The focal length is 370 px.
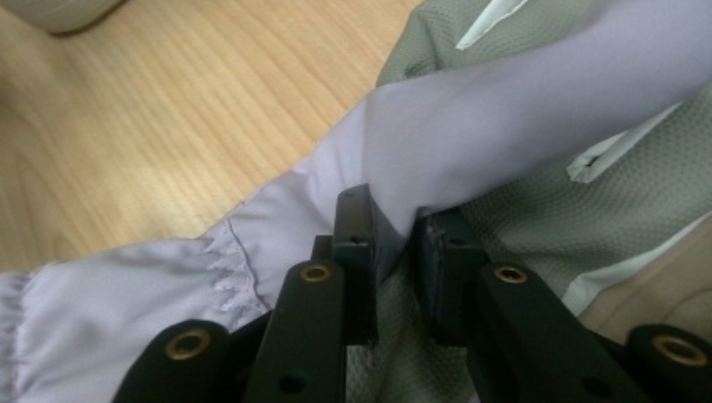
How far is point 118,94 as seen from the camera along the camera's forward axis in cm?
16.9

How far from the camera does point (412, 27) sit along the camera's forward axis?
13.7 cm

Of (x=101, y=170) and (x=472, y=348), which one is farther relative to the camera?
(x=101, y=170)

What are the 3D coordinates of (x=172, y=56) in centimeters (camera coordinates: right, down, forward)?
(-8.6, -6.8, 17.1)

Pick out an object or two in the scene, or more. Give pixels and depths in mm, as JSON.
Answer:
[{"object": "lavender fabric", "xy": [469, 126], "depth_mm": 78}]

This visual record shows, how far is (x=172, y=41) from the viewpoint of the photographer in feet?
0.569

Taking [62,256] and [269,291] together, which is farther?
[62,256]

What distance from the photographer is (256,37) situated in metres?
0.167

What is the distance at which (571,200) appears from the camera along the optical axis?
9.4 cm

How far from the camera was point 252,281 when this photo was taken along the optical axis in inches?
4.52

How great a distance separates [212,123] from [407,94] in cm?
9.7

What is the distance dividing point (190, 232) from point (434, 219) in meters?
0.096

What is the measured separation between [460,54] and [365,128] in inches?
1.57

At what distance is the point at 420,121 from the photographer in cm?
8.8

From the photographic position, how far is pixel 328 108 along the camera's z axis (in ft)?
0.495

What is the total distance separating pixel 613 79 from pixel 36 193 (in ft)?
0.695

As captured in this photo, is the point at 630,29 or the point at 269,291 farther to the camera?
the point at 269,291

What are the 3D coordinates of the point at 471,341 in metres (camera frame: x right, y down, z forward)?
(0.023, 0.029, 0.074)
